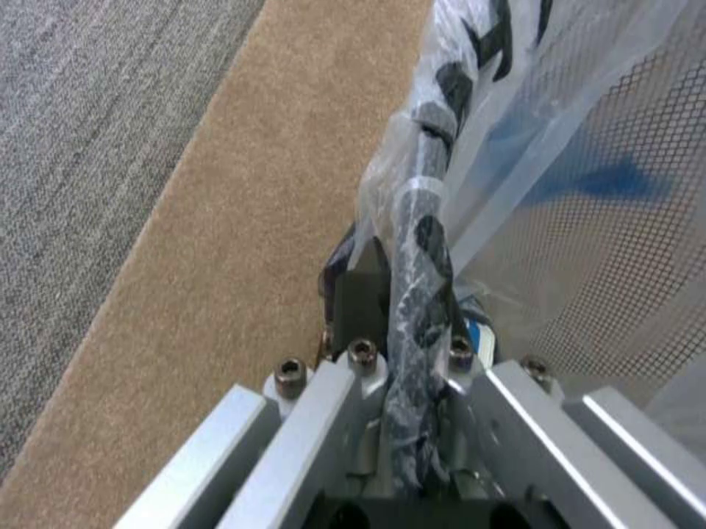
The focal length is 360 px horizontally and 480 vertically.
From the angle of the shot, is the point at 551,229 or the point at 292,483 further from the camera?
the point at 551,229

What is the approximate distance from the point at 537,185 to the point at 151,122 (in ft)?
1.43

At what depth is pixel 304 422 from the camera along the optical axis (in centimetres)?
7.7

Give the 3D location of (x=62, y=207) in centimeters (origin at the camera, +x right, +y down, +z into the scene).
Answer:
(-32.1, -5.0, 39.0)

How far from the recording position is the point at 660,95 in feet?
0.54

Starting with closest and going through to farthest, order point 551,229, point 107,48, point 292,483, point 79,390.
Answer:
point 292,483 → point 551,229 → point 79,390 → point 107,48

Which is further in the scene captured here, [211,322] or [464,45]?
[211,322]

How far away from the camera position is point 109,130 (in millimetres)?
425

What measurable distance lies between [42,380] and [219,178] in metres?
0.23

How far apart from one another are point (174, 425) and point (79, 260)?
172mm

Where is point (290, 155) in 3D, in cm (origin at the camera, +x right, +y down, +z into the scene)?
(-8.1, -10.8, 45.9)

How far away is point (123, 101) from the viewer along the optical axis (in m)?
0.44

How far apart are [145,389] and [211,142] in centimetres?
22.7

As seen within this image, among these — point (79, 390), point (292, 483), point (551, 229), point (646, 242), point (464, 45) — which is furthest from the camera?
point (79, 390)

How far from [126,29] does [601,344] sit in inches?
22.96

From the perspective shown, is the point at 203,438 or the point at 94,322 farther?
the point at 94,322

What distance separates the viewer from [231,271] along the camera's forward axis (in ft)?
1.32

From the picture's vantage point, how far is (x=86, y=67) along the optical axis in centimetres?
44.2

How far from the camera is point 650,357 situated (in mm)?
191

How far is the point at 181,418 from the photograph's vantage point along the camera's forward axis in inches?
13.87

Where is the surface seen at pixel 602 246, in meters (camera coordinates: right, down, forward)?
(0.142, -0.009, 0.204)

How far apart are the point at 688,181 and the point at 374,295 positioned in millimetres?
161

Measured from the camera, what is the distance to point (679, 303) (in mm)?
178
